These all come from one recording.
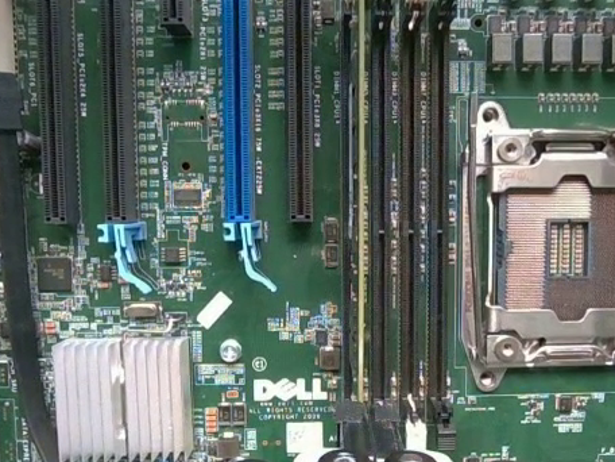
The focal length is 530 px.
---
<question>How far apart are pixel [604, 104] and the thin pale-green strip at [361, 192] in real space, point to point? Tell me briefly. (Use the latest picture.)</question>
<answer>Best guess: 3.8 inches.</answer>
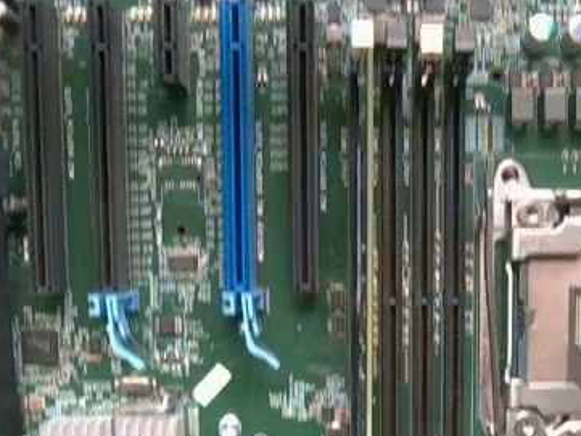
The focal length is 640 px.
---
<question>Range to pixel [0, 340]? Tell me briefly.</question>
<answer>Looks like 8.1 inches.</answer>
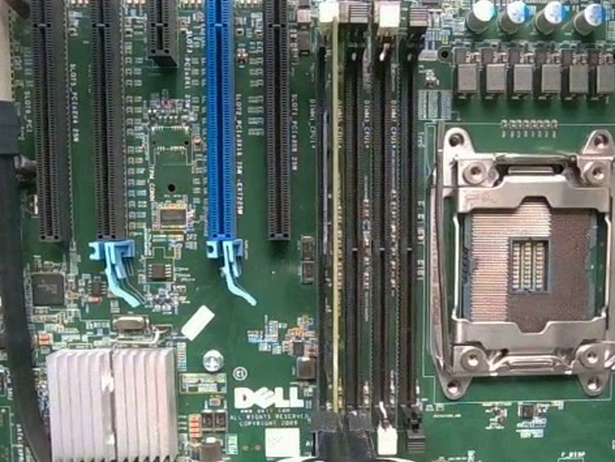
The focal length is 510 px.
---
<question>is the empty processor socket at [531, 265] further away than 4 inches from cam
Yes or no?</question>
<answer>yes</answer>
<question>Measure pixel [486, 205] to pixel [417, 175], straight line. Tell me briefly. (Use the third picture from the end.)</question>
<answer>~1.1 inches</answer>
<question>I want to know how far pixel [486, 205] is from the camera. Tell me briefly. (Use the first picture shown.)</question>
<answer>7.4 inches.</answer>
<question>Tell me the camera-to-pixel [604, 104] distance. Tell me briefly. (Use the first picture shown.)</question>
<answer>I'd say 7.4 inches.</answer>
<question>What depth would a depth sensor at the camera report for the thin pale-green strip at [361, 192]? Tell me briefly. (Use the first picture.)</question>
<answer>Maybe 6.9 inches.</answer>
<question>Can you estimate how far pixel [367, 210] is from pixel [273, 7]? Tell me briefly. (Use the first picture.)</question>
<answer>Best guess: 3.1 inches.</answer>
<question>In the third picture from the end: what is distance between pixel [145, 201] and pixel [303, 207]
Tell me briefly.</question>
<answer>They're about 2.2 inches apart.</answer>
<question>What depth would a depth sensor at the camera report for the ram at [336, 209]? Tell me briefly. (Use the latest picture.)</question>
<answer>It's 7.5 inches away.</answer>
